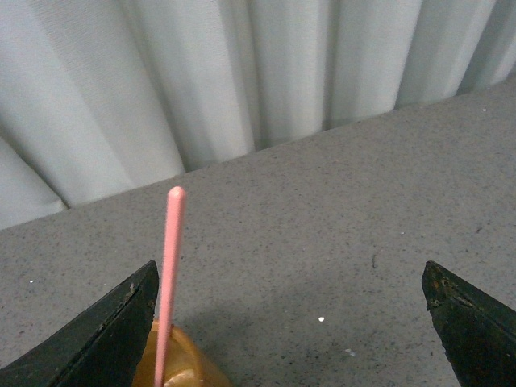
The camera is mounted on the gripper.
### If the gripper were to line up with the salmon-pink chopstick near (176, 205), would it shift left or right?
left

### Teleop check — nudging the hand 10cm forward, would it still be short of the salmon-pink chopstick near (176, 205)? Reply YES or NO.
NO

